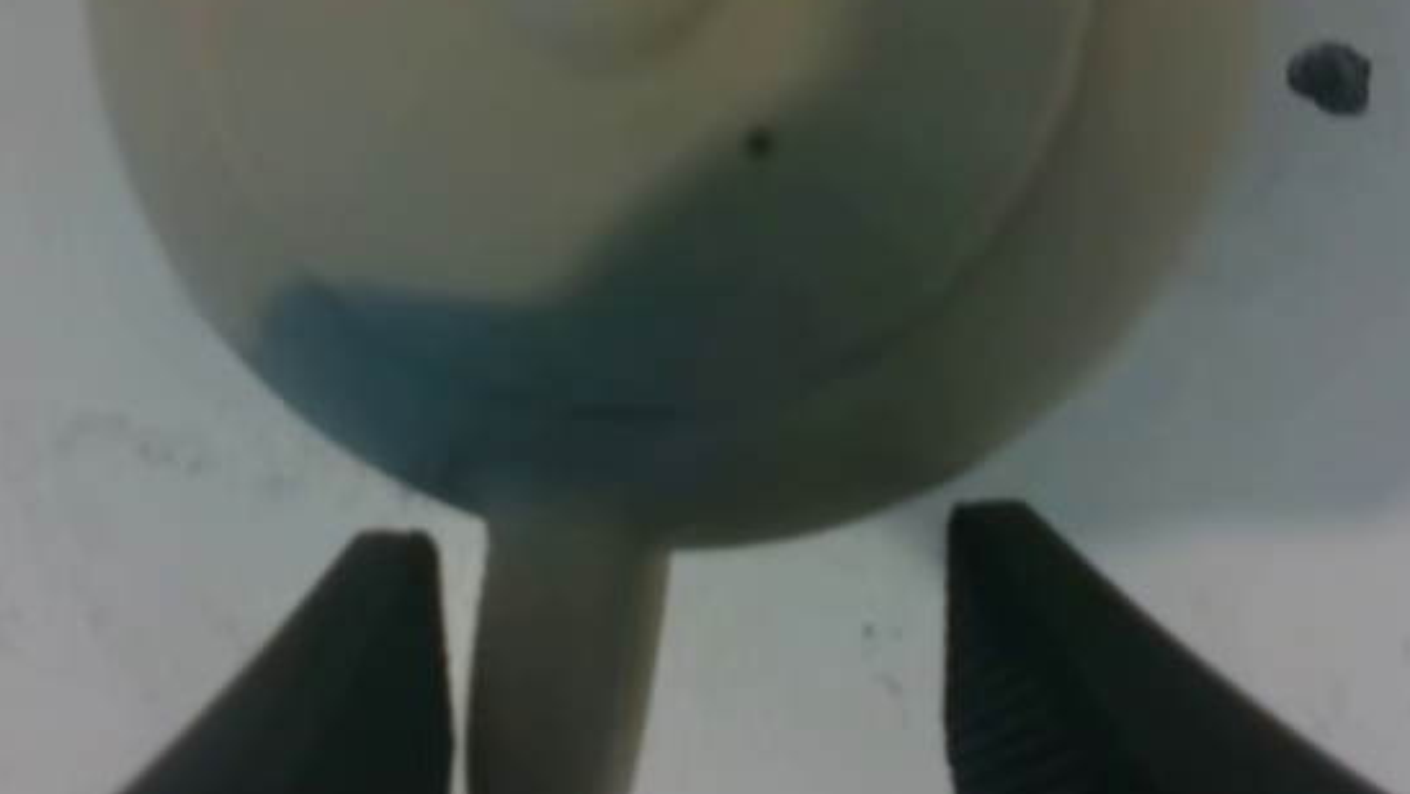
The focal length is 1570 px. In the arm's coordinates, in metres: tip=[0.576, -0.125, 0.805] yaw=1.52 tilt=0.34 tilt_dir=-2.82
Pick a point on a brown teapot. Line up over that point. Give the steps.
Brown teapot: pixel (617, 16)
Going straight down, the gripper lands at: (687, 431)
Error right in the picture ~ -0.006 m
Error up in the picture ~ 0.045 m
Picture right, in the arm's axes = (cos(yaw), sin(yaw)) = (cos(1.52), sin(1.52)) = (0.051, 0.999)
Picture up, in the arm's axes = (-sin(yaw), cos(yaw)) = (-0.999, 0.051)
Move = error right * picture right + error up * picture up = -0.006 * (0.051, 0.999) + 0.045 * (-0.999, 0.051) = (-0.045, -0.004) m
New position = tip + move = (0.576, -0.125) + (-0.045, -0.004) = (0.531, -0.129) m
Distance to move = sqrt((-0.045)**2 + (-0.004)**2) = 0.045 m
Lined up to begin with (within 0.02 m)? 0.045 >= 0.02, so no
